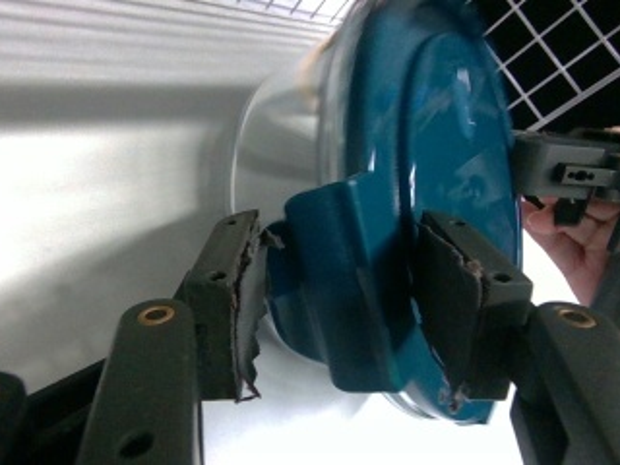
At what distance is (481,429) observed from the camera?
230mm

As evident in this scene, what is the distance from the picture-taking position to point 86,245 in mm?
126

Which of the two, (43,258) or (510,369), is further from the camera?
(43,258)

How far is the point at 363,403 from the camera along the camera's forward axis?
0.185 metres

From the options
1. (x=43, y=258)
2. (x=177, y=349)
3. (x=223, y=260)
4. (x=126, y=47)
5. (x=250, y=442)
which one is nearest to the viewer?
(x=177, y=349)

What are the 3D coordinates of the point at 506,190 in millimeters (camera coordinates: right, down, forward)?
(86, -18, 186)

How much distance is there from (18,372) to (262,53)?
0.666 feet

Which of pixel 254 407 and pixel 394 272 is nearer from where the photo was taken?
pixel 394 272

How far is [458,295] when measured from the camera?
0.268ft

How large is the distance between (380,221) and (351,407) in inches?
4.42

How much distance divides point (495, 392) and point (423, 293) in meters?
0.027

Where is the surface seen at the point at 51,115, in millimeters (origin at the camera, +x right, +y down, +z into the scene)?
(-86, -39, 137)

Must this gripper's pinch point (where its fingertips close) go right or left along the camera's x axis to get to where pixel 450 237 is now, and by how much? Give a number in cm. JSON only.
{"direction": "right", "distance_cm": 2.3}

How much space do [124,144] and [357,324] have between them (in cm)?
10.8

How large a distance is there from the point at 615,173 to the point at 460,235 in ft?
0.464

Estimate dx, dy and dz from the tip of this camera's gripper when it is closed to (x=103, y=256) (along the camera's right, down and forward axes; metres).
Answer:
(-0.070, 0.000, 0.014)

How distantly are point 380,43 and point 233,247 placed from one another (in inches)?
2.50

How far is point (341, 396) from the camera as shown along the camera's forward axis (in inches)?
7.07

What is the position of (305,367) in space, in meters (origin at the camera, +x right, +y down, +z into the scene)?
(-0.002, 0.056, 0.175)

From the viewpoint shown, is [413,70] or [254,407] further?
[254,407]

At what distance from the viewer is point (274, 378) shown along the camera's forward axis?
0.162m

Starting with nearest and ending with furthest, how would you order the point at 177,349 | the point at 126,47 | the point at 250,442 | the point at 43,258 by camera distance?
1. the point at 177,349
2. the point at 43,258
3. the point at 250,442
4. the point at 126,47

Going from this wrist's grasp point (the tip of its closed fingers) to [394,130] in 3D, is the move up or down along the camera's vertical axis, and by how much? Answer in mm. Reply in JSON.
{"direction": "up", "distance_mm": 33}

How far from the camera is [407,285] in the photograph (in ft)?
0.347

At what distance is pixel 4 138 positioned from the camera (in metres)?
0.124

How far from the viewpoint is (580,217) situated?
23.5 centimetres

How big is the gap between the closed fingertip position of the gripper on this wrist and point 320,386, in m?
0.083
